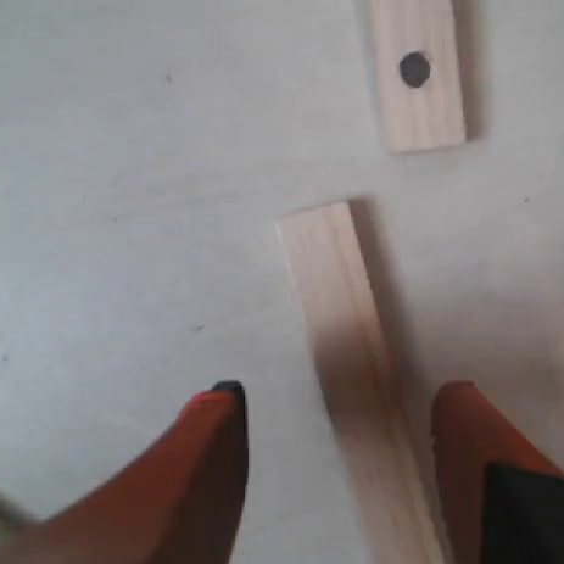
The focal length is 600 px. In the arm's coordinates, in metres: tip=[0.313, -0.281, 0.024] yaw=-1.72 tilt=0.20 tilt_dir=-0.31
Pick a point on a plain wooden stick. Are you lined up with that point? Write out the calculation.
Plain wooden stick: pixel (347, 366)
Going straight down, the gripper lands at: (343, 386)
Gap right in the picture ≈ 0.001 m
Gap up in the picture ≈ 0.004 m
Picture right, in the arm's axes = (cos(yaw), sin(yaw)) = (cos(-1.72), sin(-1.72)) = (-0.149, -0.989)
Picture up, in the arm's axes = (-sin(yaw), cos(yaw)) = (0.989, -0.149)
Move = gap right × picture right + gap up × picture up = 0.001 × (-0.149, -0.989) + 0.004 × (0.989, -0.149) = (0.004, -0.002) m
Target = tip + move = (0.313, -0.281) + (0.004, -0.002) = (0.317, -0.283) m
Length of the move = √(0.004² + (-0.002)²) = 0.004 m
Lined up (within 0.02 m)? 0.004 < 0.02, so yes
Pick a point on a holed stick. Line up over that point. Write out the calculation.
Holed stick: pixel (417, 73)
Going straight down, the gripper lands at: (343, 386)
Gap right in the picture ≈ 0.016 m
Gap up in the picture ≈ 0.070 m
Picture right, in the arm's axes = (cos(yaw), sin(yaw)) = (cos(-1.72), sin(-1.72)) = (-0.149, -0.989)
Picture up, in the arm's axes = (-sin(yaw), cos(yaw)) = (0.989, -0.149)
Move = gap right × picture right + gap up × picture up = 0.016 × (-0.149, -0.989) + 0.070 × (0.989, -0.149) = (0.067, -0.026) m
Target = tip + move = (0.313, -0.281) + (0.067, -0.026) = (0.380, -0.307) m
Length of the move = √(0.067² + (-0.026)²) = 0.072 m
Lined up to begin with (within 0.02 m)? 0.072 ≥ 0.02, so no
